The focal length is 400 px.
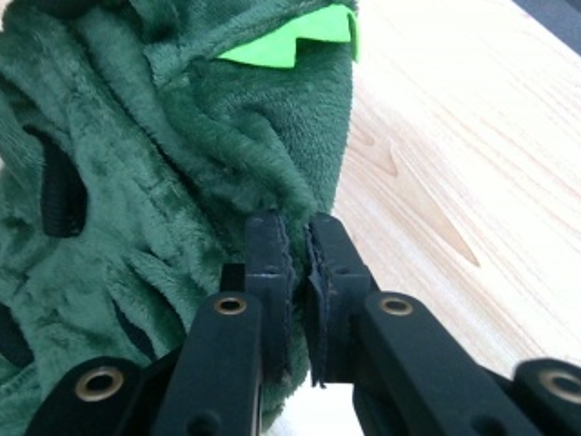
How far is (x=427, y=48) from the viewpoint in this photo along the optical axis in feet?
0.991

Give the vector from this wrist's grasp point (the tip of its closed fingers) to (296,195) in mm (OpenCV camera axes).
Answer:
(2, -14, -16)

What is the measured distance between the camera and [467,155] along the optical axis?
10.52 inches

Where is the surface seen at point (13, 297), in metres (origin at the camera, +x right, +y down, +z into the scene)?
(-0.117, 0.034, 0.156)

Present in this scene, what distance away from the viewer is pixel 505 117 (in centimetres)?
28.4

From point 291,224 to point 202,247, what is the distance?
25 millimetres

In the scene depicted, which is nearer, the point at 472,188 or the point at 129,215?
the point at 129,215

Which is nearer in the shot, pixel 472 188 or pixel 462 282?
pixel 462 282

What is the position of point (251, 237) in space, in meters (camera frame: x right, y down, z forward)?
(-0.009, 0.004, 0.087)

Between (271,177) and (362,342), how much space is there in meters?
0.042

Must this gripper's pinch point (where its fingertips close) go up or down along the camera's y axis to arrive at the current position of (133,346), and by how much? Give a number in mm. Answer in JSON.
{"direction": "down", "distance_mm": 34}

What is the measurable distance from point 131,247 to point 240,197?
0.042m

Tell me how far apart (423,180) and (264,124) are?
183 mm

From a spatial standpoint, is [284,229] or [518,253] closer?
[284,229]

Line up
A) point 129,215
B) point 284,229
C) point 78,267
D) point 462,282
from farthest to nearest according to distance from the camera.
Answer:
point 462,282 > point 78,267 > point 129,215 > point 284,229

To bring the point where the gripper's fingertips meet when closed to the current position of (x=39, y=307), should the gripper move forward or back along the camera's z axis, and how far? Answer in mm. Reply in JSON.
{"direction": "forward", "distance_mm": 41}

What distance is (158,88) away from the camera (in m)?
0.108

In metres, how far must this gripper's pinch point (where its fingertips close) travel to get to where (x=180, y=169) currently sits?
0.038

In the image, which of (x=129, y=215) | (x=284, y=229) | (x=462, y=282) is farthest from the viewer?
(x=462, y=282)

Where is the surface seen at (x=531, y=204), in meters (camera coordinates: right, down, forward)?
(0.149, -0.008, 0.258)

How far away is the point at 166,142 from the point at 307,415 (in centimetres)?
15.0

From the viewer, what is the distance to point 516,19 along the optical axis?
326mm

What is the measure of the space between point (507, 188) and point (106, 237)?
241mm

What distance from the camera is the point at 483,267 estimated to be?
0.777 feet

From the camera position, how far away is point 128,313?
118 millimetres

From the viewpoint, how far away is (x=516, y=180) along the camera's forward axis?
0.264 meters

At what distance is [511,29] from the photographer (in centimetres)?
32.0
